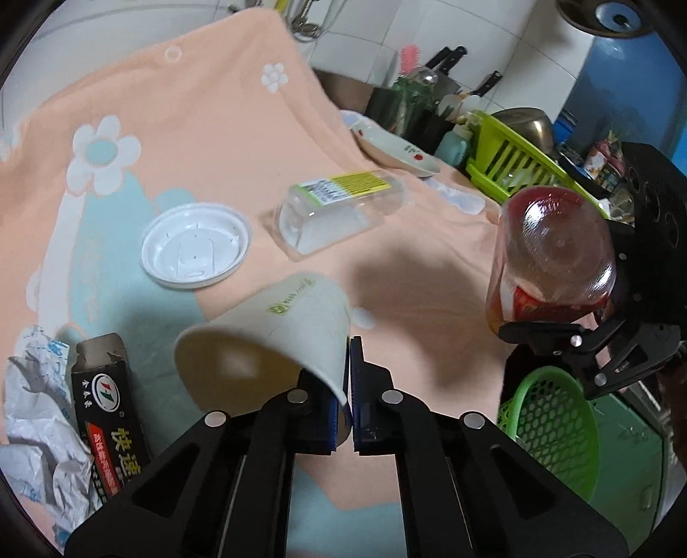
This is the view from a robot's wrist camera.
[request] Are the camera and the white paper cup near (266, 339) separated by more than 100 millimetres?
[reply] no
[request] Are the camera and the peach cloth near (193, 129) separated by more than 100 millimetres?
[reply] yes
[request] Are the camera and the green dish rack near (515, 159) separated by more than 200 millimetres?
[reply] yes
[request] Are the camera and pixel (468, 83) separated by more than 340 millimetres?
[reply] yes
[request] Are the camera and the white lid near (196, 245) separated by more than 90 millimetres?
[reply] yes
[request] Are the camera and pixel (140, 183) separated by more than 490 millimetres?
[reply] no
